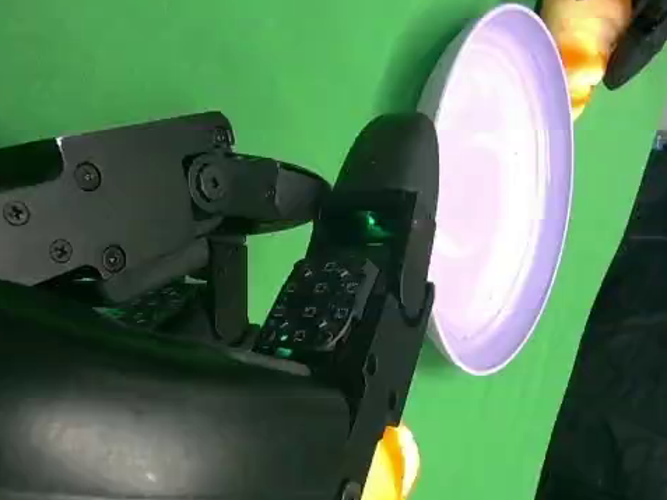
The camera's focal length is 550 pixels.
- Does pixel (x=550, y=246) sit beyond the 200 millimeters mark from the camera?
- Yes
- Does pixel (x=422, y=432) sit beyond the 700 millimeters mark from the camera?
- No
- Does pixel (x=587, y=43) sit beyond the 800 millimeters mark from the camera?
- No
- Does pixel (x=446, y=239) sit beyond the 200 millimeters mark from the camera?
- Yes
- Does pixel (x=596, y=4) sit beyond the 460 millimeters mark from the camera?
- No
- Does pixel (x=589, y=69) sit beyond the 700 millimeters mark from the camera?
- No
